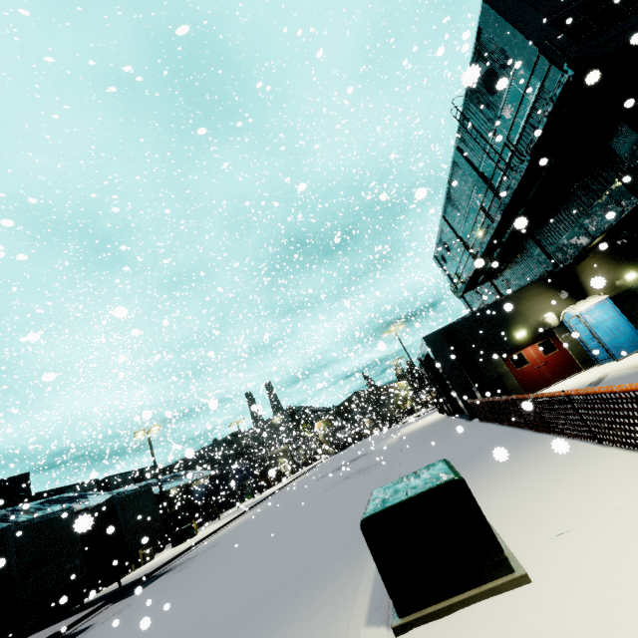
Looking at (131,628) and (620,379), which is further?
(620,379)

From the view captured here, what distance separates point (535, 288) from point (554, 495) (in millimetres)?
15930

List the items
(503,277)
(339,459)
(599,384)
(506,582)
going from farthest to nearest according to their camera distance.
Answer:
(339,459) → (503,277) → (599,384) → (506,582)

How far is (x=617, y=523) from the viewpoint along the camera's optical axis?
3.40 meters

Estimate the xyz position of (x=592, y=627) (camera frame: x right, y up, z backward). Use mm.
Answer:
(2049, -2310, -2389)

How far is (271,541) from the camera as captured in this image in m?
12.1

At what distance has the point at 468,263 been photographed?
28.5 m

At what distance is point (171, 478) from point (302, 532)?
44582 mm

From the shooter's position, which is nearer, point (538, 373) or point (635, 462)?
point (635, 462)

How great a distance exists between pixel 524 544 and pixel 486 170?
20.9 meters

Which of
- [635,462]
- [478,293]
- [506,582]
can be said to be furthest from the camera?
[478,293]

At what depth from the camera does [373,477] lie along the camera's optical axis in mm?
15578

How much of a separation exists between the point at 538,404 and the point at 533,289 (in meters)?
12.5

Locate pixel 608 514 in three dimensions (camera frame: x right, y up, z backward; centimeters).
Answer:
(327, -222, -361)

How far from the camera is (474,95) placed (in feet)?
55.5

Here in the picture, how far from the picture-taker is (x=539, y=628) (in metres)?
2.59

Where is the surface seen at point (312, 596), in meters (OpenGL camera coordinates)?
(-0.12, -5.11, -5.87)

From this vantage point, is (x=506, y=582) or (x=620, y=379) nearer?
(x=506, y=582)

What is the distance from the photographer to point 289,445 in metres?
57.6

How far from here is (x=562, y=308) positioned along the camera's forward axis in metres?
16.9

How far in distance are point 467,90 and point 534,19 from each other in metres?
4.68

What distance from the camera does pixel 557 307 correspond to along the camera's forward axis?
16953 mm

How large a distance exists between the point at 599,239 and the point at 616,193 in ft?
8.39
